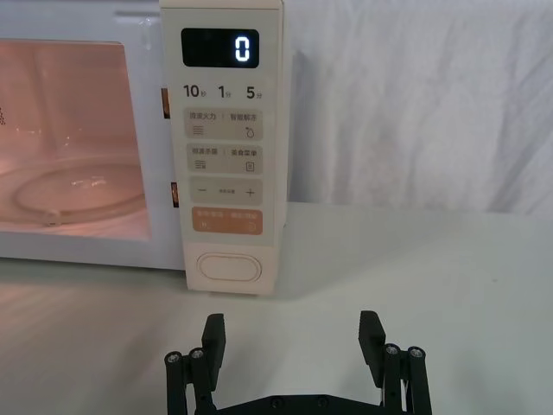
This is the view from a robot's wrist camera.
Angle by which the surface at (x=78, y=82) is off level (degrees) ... 87
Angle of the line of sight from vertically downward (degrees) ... 65
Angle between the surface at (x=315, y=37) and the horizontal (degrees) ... 89
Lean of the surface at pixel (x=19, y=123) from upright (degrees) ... 4
